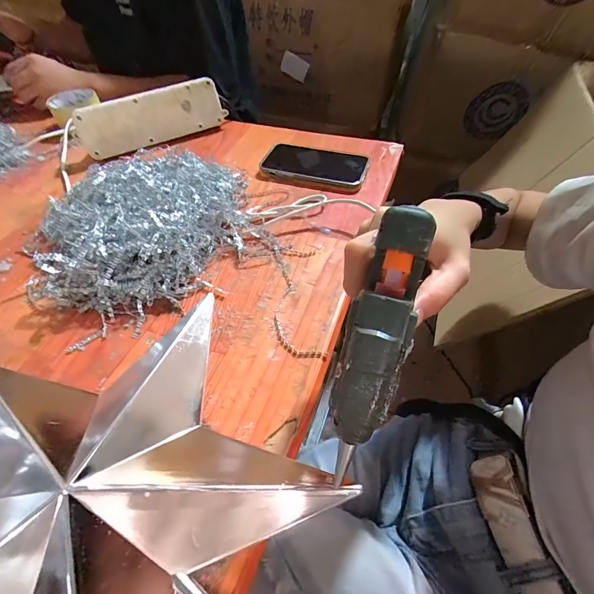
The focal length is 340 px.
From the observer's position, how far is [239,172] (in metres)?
0.48

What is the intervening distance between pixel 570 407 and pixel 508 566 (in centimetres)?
16.2

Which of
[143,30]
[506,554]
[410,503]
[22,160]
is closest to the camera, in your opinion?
[506,554]

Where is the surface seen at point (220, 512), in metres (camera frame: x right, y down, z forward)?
(-0.037, 0.106, 0.168)

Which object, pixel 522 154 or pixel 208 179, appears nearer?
pixel 208 179

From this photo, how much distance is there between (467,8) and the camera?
0.29 metres

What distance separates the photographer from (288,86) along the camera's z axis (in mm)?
692

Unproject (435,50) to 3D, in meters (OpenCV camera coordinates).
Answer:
(0.145, -0.258, 0.358)

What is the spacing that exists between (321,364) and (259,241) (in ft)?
0.58

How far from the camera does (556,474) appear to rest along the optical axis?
0.26 meters

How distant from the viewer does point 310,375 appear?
300 millimetres

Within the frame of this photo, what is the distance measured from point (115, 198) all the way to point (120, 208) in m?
0.02

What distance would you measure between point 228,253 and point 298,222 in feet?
0.32

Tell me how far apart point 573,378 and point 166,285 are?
35.4 cm

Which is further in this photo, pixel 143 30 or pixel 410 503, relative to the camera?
pixel 143 30

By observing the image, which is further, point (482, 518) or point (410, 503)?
point (410, 503)

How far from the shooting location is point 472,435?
1.201 feet

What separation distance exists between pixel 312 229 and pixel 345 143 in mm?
262

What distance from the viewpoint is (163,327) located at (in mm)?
338

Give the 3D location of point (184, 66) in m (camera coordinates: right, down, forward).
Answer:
(-0.274, -0.560, 0.831)

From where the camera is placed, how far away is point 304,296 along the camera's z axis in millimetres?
354

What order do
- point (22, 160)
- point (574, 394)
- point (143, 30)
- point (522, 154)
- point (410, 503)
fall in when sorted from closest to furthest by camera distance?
point (574, 394), point (410, 503), point (22, 160), point (522, 154), point (143, 30)

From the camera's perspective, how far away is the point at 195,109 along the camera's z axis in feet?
1.89
